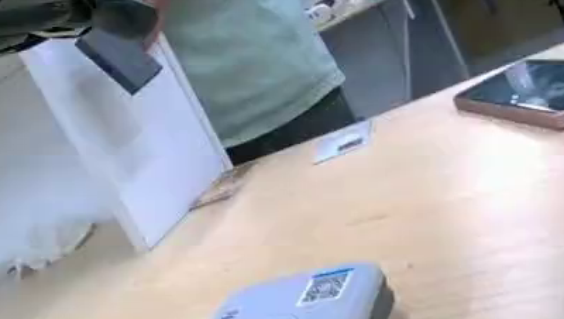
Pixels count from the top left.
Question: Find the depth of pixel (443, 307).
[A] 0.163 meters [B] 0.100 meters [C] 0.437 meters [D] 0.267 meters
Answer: [D] 0.267 meters

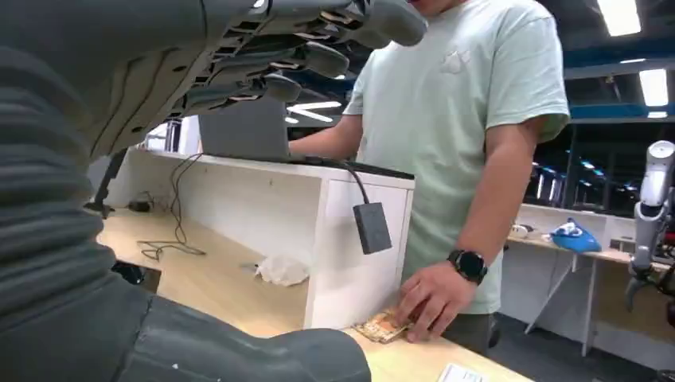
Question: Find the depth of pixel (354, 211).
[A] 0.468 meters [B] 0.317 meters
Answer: [A] 0.468 meters

